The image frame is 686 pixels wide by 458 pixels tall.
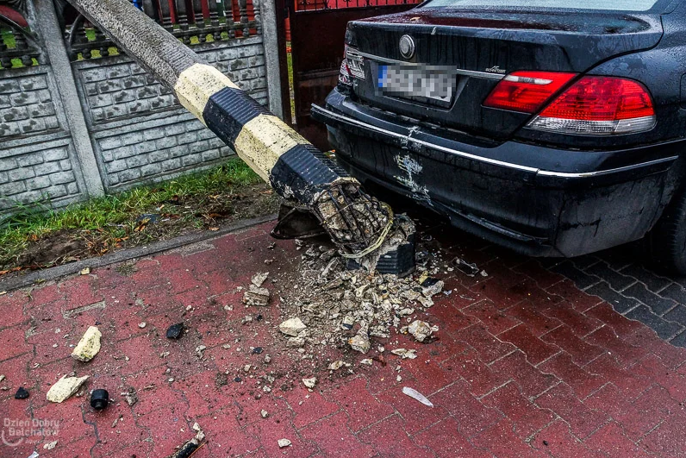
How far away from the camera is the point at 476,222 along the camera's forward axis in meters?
2.65

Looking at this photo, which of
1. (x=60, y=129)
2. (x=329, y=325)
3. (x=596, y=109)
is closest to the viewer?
(x=596, y=109)

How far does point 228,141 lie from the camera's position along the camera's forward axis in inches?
121

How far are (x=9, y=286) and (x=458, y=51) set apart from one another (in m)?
3.11

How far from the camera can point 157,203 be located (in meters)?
4.36

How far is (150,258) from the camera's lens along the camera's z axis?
3536 millimetres

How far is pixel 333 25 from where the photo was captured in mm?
4963

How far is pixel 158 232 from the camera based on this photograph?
3901 millimetres

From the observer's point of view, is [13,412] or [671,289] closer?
[13,412]

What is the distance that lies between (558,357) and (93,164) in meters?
3.80

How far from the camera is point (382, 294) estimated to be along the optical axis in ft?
9.65

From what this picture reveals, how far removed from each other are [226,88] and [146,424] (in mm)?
1970

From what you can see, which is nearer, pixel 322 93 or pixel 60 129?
pixel 60 129

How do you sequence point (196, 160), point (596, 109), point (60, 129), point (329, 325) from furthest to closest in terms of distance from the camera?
point (196, 160) → point (60, 129) → point (329, 325) → point (596, 109)

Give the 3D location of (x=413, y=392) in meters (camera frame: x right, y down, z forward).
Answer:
(0.33, 0.77, 2.38)

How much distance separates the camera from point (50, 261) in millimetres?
3565

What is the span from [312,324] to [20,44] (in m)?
3.08

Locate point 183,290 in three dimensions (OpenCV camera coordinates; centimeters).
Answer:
(-100, 39, 315)

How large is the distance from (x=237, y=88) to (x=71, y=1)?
5.55 ft

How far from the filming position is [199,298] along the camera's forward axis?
3.06 meters

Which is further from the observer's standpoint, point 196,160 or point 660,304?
point 196,160

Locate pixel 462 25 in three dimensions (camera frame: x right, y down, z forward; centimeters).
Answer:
(61, -104, 253)

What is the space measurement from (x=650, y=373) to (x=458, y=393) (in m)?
0.96
